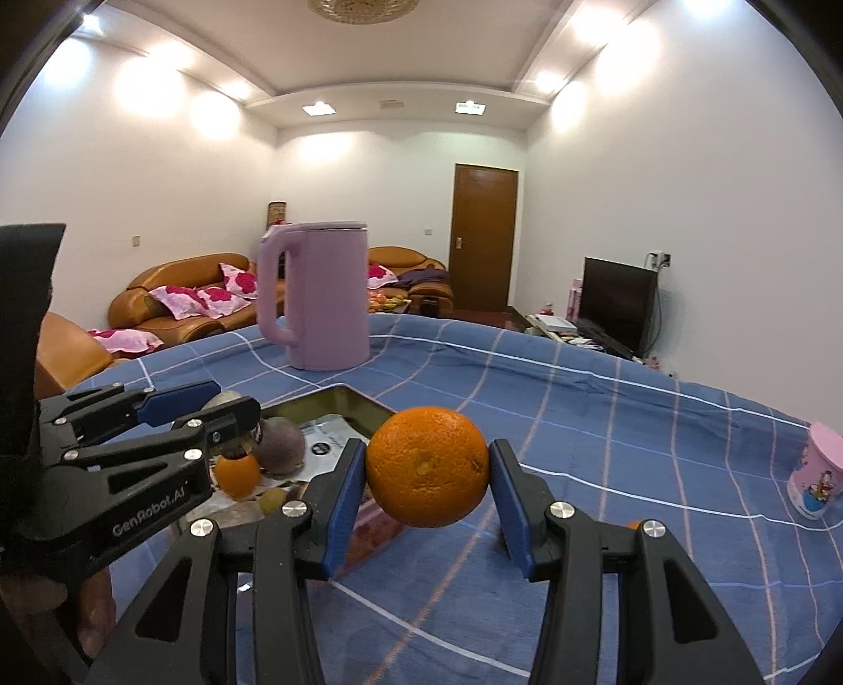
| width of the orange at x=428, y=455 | 1.7 in |
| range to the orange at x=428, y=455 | 4.0 in |
